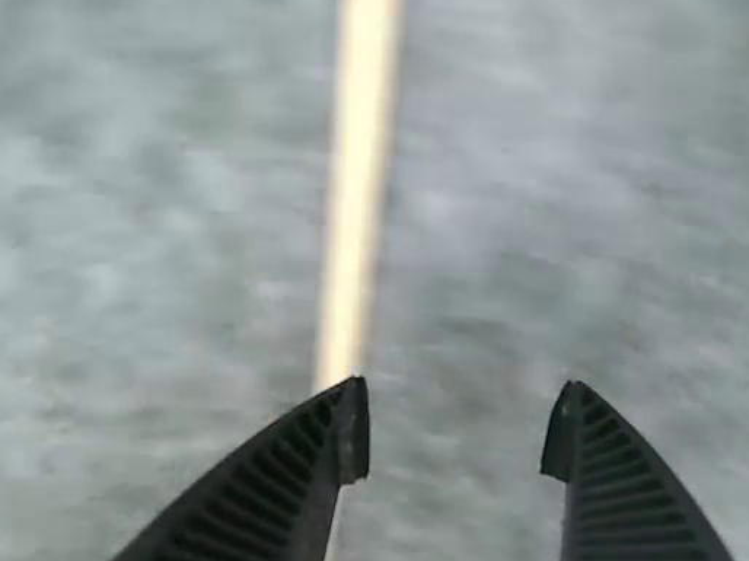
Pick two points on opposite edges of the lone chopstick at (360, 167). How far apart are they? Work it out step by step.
Real size ≈ 1.0 cm
Edges: (333, 166), (384, 169)
Size in pixels = √((384 − 333)² + (169 − 166)²) = 51 px
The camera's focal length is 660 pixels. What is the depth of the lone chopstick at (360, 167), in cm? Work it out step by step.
Depth = focal length × real size / size in pixels = 660 × 1.0 / 51 = 12.9 cm
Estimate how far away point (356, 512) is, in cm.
16.3
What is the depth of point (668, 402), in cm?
16.0
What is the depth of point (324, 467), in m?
0.11
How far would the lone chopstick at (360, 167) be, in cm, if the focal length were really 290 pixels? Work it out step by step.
Depth = focal length × real size / size in pixels = 290 × 1.0 / 51 = 5.7 cm
